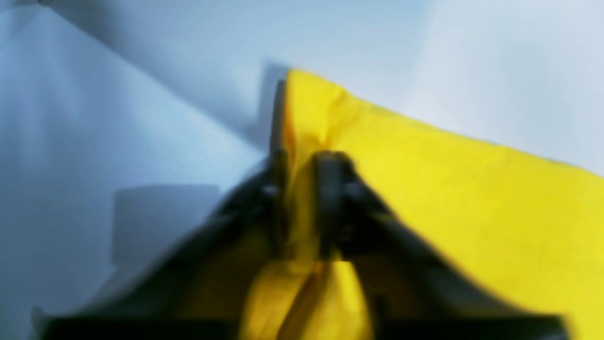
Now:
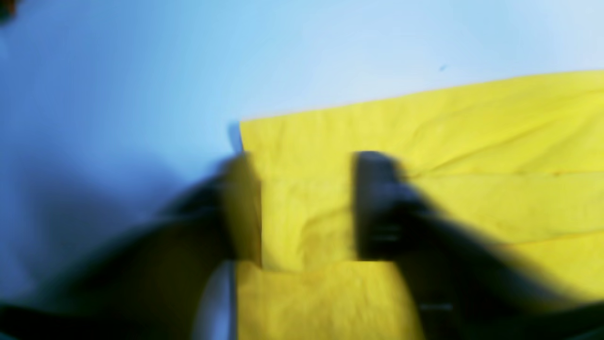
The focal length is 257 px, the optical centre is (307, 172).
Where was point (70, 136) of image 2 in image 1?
out of view
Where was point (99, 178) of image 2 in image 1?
out of view
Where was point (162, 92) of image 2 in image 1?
out of view
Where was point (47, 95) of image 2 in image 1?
out of view
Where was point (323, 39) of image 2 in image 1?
out of view
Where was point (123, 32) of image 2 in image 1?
out of view
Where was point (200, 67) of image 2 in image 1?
out of view
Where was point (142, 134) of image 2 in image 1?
out of view
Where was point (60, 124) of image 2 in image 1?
out of view
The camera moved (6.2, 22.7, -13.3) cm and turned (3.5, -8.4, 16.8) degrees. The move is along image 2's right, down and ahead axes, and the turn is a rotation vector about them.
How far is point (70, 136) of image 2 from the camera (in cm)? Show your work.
Same point in image 1: out of view, so can't triangulate
Depth ≈ 27.5 cm
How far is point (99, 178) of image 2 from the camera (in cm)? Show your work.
Same point in image 1: out of view, so can't triangulate
Depth ≈ 26.0 cm
